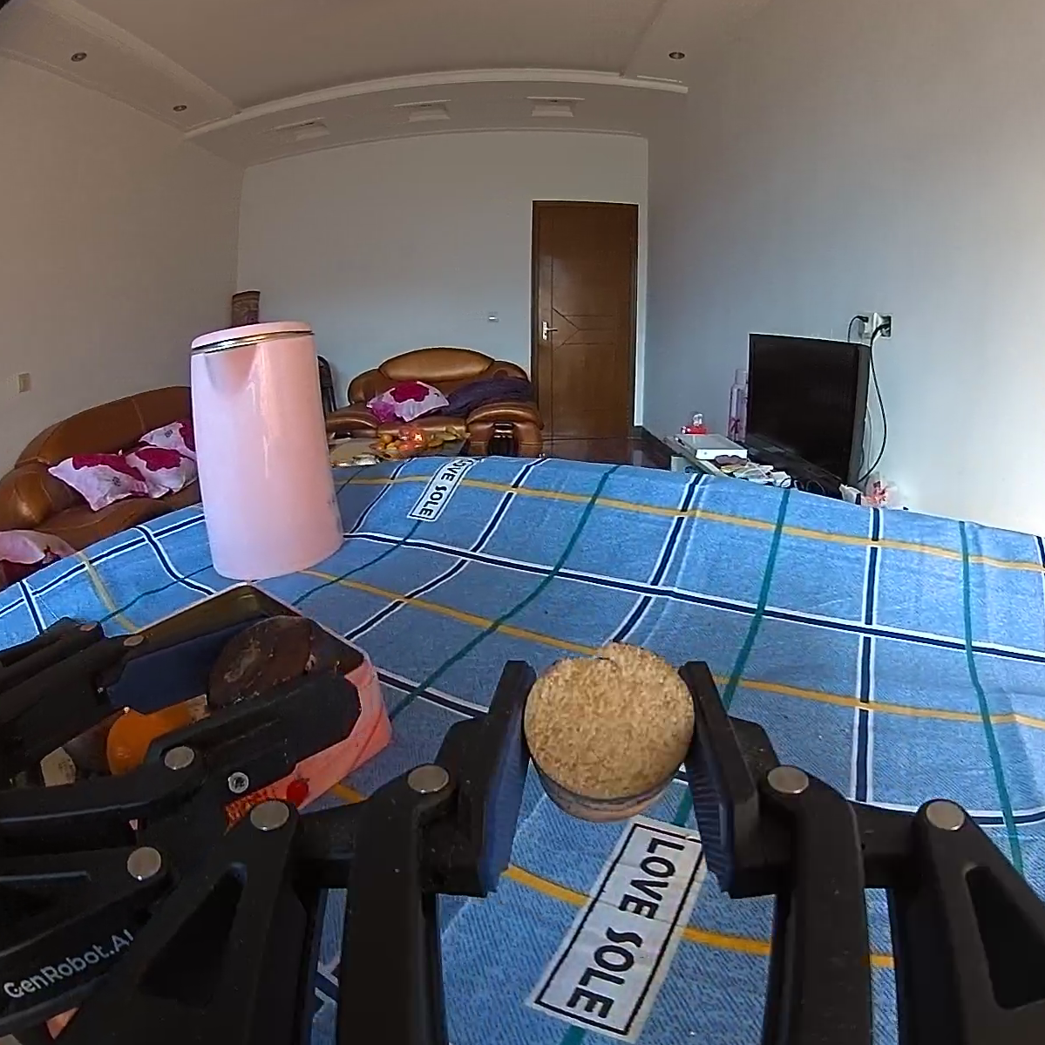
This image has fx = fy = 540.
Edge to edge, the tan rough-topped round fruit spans 1.3 inches.
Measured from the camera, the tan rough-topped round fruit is 3.9 inches away.
